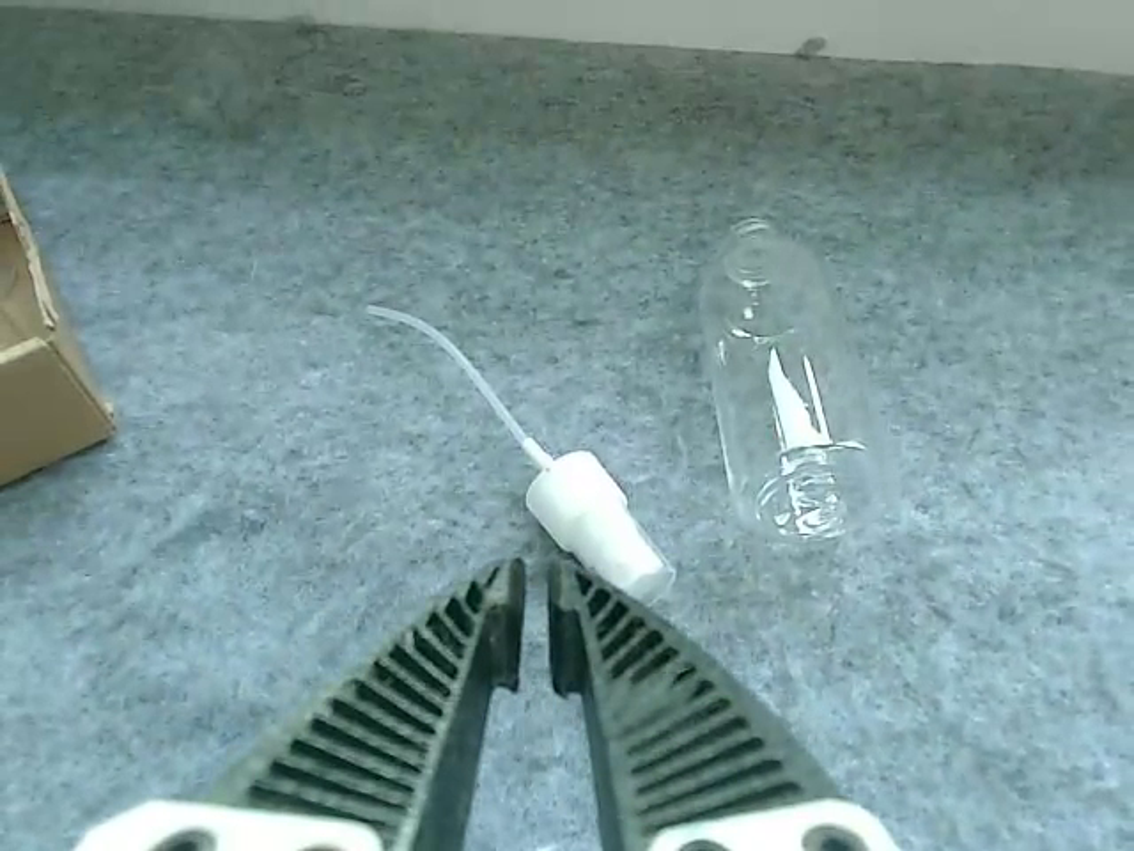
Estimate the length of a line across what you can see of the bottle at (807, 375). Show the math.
Actual size ≈ 4.9 cm
Edge pixels: (713, 393), (860, 366)
Size in pixels = √((860 - 713)² + (393 - 366)²) = 149 px
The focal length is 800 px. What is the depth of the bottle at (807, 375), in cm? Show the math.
Distance from the camera = focal length × actual size / size in pixels = 800 × 4.9 / 149 = 26.3 cm
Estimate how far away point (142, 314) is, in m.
0.28
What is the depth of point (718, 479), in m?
0.23
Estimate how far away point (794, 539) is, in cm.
21.7
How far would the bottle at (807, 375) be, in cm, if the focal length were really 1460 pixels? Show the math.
Distance from the camera = focal length × actual size / size in pixels = 1460 × 4.9 / 149 = 48.0 cm
